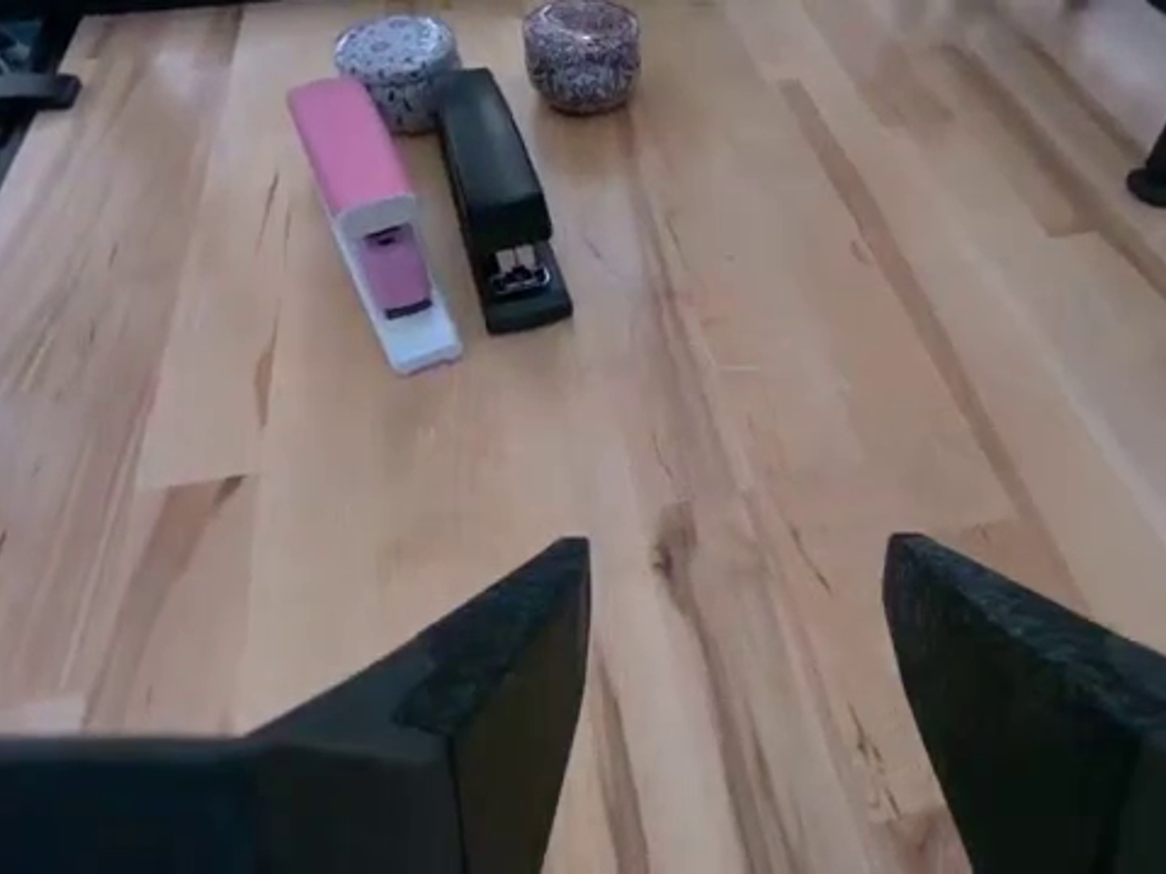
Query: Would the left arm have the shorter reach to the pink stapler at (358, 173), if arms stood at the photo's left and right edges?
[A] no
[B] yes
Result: [B] yes
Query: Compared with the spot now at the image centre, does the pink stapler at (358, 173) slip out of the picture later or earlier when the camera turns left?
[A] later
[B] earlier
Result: [A] later
